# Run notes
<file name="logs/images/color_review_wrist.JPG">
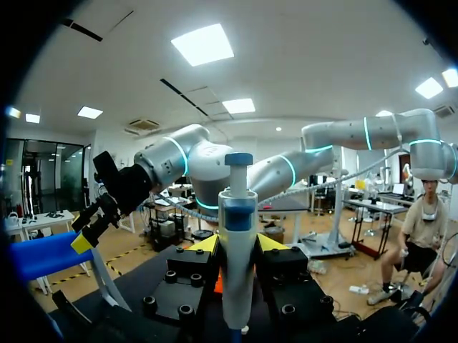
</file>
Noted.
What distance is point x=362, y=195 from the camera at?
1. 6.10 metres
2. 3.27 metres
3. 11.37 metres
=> 2
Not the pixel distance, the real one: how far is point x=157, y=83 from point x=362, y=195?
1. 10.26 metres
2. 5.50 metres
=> 2
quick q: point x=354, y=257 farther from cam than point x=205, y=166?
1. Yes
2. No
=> 1
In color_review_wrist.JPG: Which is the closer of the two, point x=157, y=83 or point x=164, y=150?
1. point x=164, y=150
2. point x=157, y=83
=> 1
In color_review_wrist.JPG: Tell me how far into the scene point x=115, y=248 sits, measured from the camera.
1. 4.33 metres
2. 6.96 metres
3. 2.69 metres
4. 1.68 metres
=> 4
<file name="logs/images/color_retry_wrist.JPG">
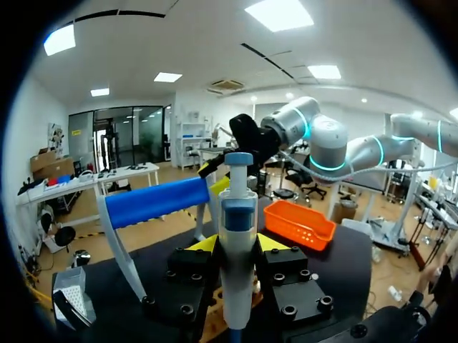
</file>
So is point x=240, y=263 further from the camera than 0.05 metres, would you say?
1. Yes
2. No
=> 1
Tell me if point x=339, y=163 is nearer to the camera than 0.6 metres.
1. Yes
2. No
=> 1
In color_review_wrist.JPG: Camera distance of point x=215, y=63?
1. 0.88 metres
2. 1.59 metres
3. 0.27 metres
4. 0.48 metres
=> 2
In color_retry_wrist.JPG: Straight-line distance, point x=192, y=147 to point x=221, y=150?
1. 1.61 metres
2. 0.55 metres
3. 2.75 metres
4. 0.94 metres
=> 1
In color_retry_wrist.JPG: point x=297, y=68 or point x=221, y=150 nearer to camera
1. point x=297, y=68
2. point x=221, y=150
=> 1
